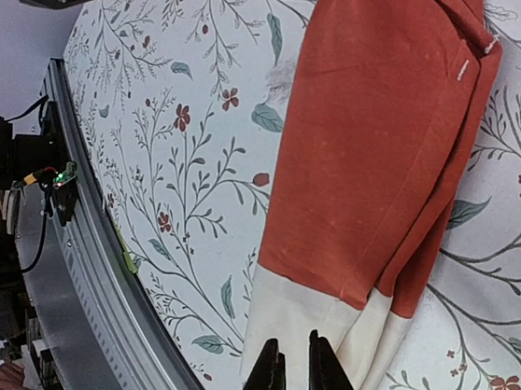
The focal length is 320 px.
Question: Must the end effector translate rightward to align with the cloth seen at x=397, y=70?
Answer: Yep.

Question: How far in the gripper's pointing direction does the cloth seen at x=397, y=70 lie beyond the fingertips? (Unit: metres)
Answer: 0.063

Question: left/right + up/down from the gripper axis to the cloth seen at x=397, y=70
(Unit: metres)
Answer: 0.041 to the right, then 0.080 up

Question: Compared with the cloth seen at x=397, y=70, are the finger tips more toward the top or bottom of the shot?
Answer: Bottom.

